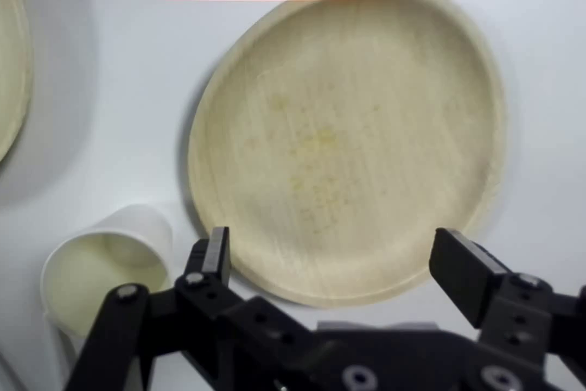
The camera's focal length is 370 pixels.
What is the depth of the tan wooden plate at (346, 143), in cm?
29.8
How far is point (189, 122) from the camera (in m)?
0.290
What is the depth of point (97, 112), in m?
0.282
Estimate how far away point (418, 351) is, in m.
0.080
